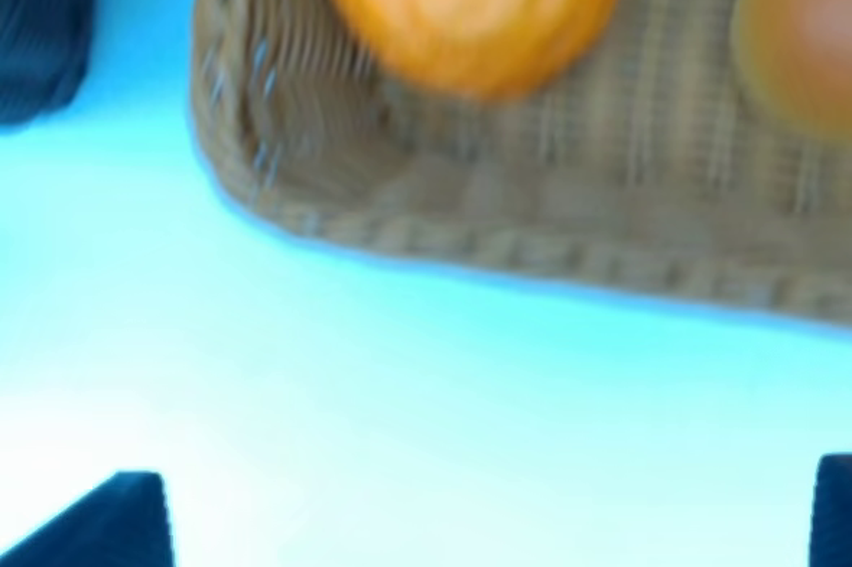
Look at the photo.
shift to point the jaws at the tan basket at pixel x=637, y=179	right 4.9 cm; up 0.5 cm
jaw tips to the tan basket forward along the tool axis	15.4 cm
